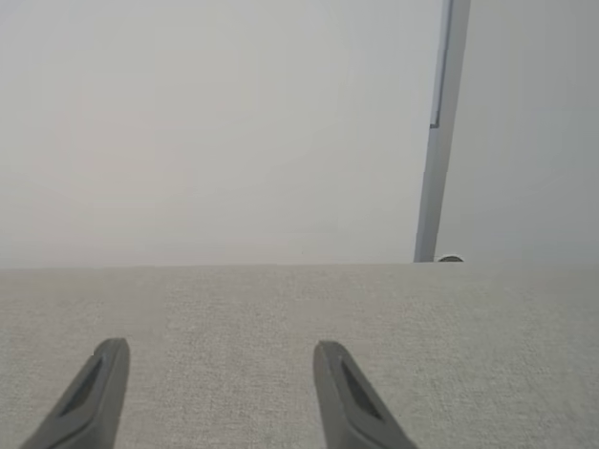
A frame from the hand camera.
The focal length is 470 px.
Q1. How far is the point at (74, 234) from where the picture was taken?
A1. 662 millimeters

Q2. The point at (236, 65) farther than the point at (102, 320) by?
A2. 247 millimeters

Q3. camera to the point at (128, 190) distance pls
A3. 646 millimeters

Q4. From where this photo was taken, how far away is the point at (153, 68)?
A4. 598 millimeters

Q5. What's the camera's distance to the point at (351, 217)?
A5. 681 millimeters

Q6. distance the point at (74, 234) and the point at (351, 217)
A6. 403 millimeters

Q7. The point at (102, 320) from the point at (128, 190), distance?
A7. 325 millimeters

